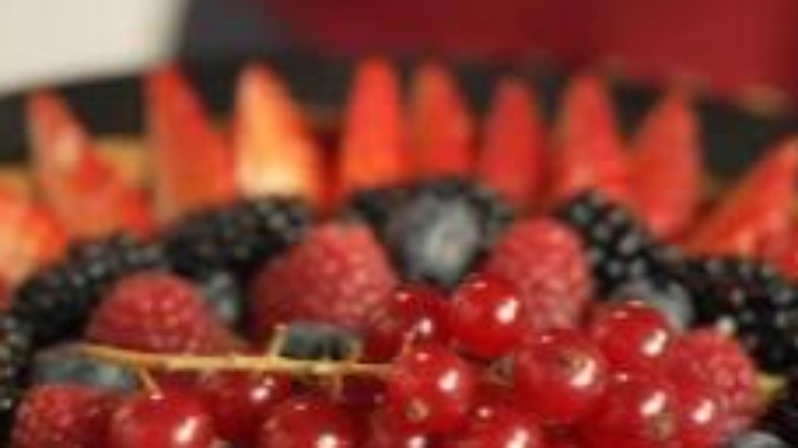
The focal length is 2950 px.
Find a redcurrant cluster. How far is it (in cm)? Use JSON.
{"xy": [446, 411], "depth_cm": 31.6}
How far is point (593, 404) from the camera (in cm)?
31.8
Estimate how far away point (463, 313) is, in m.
0.324
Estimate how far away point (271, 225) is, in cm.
37.0
